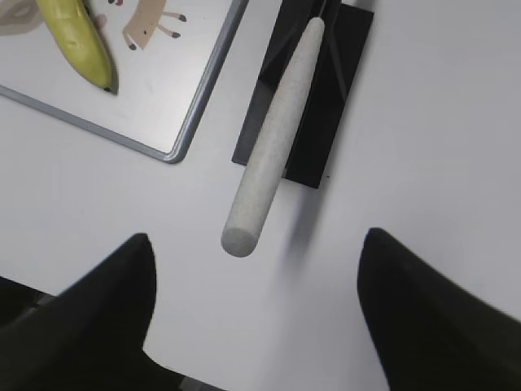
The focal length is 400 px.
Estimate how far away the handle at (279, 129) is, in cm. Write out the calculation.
Physical size ~ 13.1 cm
Edge pixels: (233, 255), (320, 19)
Apparent size = sqrt((320 - 233)**2 + (255 - 19)**2) = 252 px
Distance = focal length * physical size / apparent size = 400 * 13.1 / 252 = 20.8 cm
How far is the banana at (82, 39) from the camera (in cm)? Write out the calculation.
Physical size ~ 3.1 cm
Edge pixels: (61, 50), (97, 32)
Apparent size = sqrt((97 - 61)**2 + (50 - 32)**2) = 40 px
Distance = focal length * physical size / apparent size = 400 * 3.1 / 40 = 31.0 cm
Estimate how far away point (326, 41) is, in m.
0.22
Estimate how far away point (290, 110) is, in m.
0.20
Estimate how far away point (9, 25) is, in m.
0.35
